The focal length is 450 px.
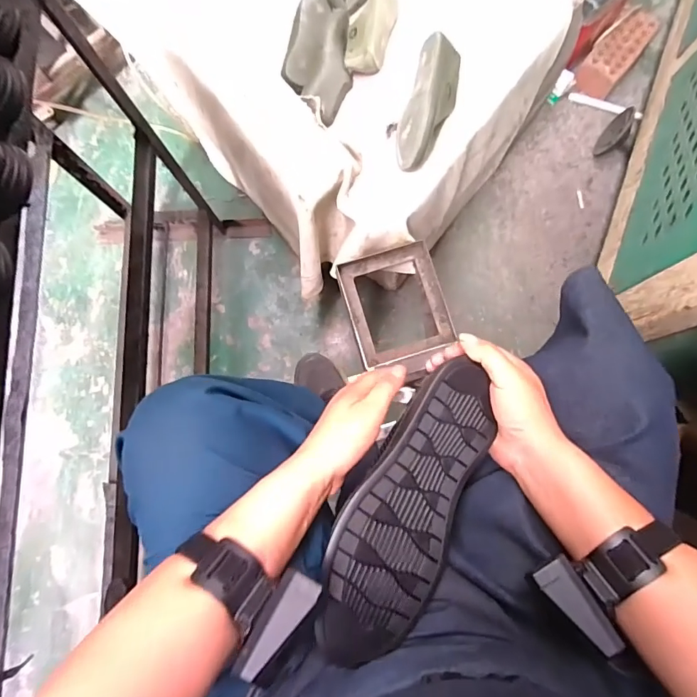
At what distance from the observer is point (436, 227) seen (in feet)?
3.33

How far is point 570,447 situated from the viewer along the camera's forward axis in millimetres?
367

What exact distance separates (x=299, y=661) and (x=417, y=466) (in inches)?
7.33

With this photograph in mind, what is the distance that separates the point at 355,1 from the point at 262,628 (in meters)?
1.21

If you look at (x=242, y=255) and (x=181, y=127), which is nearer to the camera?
(x=242, y=255)

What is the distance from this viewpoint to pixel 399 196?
33.66 inches

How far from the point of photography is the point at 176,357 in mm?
1177

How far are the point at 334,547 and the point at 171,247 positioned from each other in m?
1.07

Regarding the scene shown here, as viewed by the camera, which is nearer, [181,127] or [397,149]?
[397,149]

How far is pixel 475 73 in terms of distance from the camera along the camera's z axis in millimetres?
938

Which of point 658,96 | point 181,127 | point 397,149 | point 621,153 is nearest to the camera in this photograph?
point 397,149

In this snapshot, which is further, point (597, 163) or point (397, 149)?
point (597, 163)

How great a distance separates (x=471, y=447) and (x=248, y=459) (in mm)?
196

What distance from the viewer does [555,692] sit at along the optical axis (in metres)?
0.30

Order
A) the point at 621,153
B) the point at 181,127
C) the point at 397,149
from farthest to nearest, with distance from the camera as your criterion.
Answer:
the point at 181,127 → the point at 621,153 → the point at 397,149

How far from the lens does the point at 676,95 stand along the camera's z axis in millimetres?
944

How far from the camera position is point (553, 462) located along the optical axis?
36.2cm

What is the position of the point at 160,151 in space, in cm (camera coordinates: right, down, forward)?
(-35.1, -37.2, 87.1)

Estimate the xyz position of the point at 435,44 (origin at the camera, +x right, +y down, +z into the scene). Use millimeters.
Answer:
(161, -556, 814)

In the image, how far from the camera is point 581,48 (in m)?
1.19

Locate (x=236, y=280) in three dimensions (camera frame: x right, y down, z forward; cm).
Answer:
(-29.3, -17.9, 120.9)

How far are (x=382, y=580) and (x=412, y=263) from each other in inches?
26.79

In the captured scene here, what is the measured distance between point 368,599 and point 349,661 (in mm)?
51
